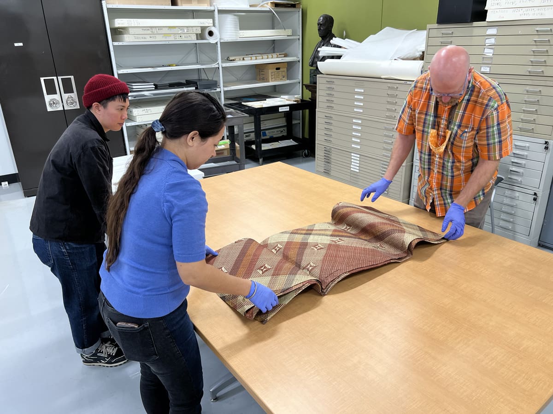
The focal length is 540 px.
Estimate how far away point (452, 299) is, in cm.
172.4
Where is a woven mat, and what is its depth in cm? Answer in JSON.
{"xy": [318, 254], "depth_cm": 190.0}
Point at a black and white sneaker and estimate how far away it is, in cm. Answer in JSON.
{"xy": [105, 355], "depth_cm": 250.5}
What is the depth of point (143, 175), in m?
1.529
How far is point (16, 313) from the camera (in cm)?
288.7
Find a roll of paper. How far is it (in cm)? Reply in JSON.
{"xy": [373, 69], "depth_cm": 405.0}
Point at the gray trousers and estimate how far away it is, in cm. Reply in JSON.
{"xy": [469, 215], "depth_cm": 235.4}
